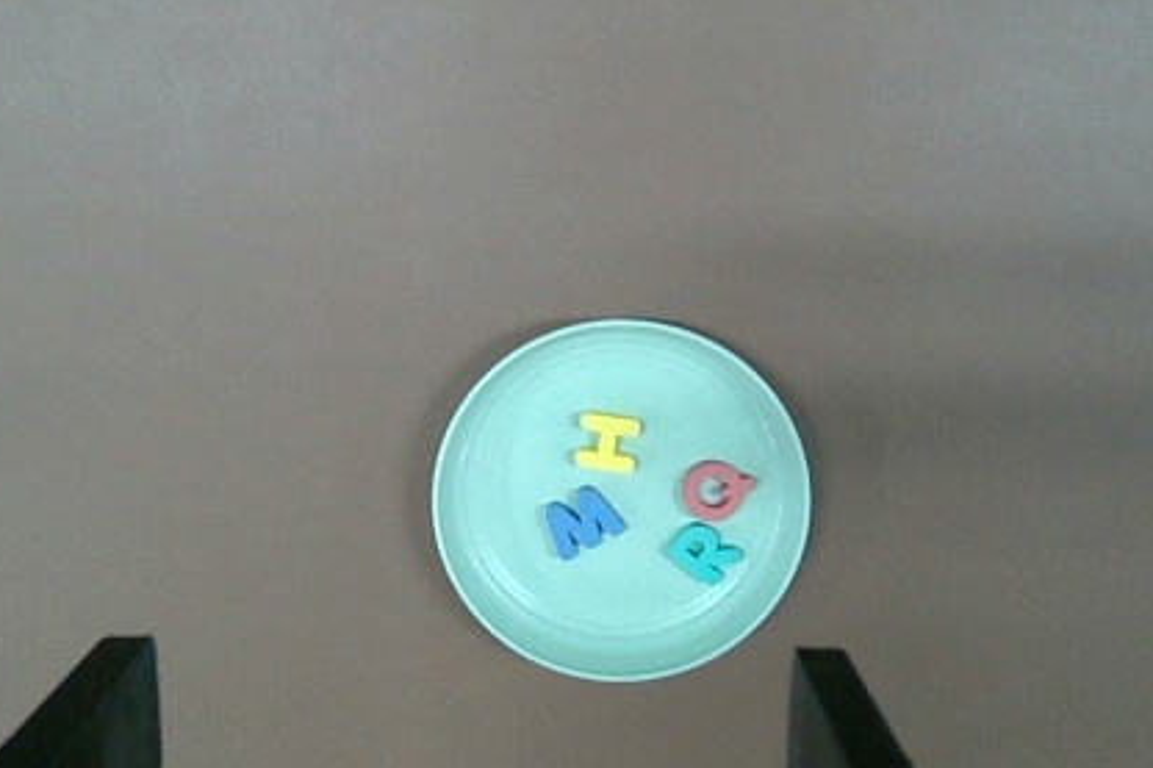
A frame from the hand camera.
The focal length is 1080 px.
How far off is the mint green plate from whoever took this picture?
(A) 0.60 m
(B) 0.09 m
(C) 0.32 m
(D) 0.17 m
-> (A)
will need to grip the mint green plate, how wide is it
(A) 0.13 m
(B) 0.20 m
-> (B)
